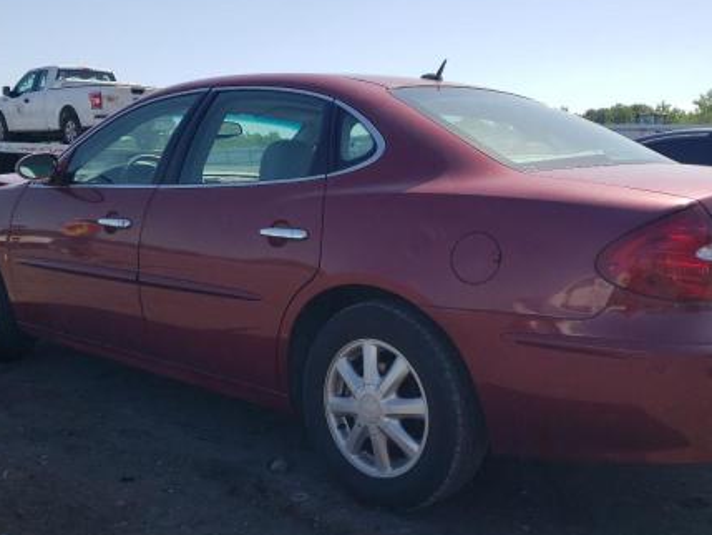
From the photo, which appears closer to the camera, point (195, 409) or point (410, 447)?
point (410, 447)

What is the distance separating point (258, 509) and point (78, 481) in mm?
802

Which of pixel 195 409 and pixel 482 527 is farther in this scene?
pixel 195 409

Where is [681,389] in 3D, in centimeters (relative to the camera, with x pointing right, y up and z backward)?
(95, -36, -242)

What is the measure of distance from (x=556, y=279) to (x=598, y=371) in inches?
11.9

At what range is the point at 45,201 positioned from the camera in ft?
14.8

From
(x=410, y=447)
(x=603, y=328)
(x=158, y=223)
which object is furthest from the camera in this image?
(x=158, y=223)

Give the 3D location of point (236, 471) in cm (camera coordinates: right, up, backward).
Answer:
(-50, -85, -354)

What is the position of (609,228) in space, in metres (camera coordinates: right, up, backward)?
(0.77, 0.12, -2.50)

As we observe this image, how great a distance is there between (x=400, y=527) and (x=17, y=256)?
282cm

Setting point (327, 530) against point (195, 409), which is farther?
point (195, 409)

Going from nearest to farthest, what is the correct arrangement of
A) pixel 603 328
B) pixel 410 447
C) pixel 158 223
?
pixel 603 328 → pixel 410 447 → pixel 158 223

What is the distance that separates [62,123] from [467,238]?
567 inches

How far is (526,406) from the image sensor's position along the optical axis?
2.67 metres

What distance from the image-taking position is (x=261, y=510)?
3.16 meters

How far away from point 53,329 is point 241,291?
1.63 metres

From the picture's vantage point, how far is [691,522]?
9.92ft

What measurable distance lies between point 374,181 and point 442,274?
503 millimetres

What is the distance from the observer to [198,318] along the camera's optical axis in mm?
3617

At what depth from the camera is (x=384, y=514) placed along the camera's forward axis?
3098 mm

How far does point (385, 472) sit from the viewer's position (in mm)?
3068

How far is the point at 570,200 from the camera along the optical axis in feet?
8.62

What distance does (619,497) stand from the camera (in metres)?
3.23
